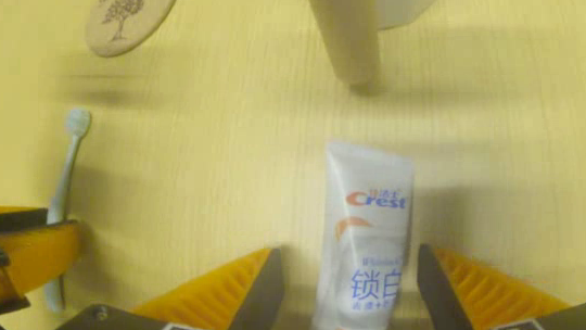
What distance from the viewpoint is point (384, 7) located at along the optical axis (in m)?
0.15

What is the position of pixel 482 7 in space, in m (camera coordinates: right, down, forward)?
(0.100, -0.094, 0.154)

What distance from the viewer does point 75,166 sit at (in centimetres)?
20.7

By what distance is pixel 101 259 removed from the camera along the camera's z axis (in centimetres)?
19.1

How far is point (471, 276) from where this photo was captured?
0.11 m

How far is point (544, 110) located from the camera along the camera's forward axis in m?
0.14

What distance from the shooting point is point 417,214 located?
149 millimetres

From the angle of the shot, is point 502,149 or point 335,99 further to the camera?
point 335,99

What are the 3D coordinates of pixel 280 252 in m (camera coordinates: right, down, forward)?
(-0.007, 0.046, 0.163)

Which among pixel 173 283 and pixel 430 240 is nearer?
pixel 430 240

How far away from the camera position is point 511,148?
0.14 m

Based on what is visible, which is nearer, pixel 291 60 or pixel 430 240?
pixel 430 240

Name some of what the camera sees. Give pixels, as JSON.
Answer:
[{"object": "toothpaste", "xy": [356, 268]}]

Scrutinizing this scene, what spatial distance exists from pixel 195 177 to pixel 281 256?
0.06m

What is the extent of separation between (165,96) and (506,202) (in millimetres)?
189

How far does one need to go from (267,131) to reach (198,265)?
3.38 inches

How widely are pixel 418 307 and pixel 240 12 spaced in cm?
20.2

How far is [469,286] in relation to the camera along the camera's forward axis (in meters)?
0.11
